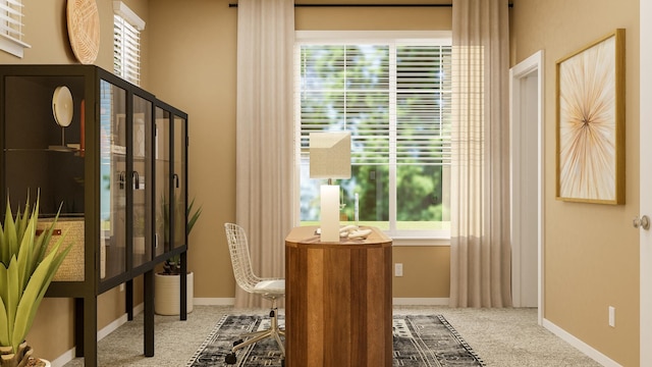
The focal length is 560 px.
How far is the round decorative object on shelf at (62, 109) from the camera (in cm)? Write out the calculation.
Endpoints: (62, 85), (62, 127)
Physical span ≈ 22.0 cm
Span in the image = 127 − 85 = 42 px
Distance from the camera = focal length × physical span / span in the image = 560 × 22.0 / 42 = 293.3 cm
